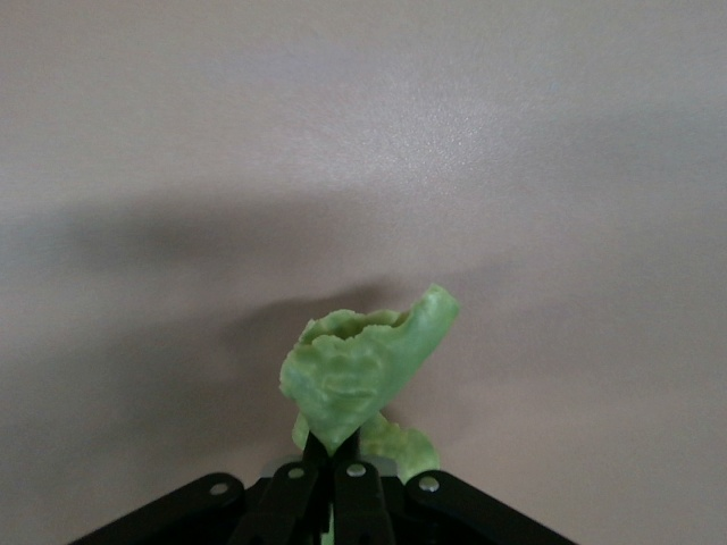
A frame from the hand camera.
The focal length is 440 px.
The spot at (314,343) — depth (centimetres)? 13.2 centimetres.
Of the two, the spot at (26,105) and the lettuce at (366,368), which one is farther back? The spot at (26,105).
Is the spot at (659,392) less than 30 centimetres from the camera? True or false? True.
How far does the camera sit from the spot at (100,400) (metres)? 0.180 metres.
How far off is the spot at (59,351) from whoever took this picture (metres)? 0.174 metres.
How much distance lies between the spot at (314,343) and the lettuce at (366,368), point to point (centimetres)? 1.7 centimetres.
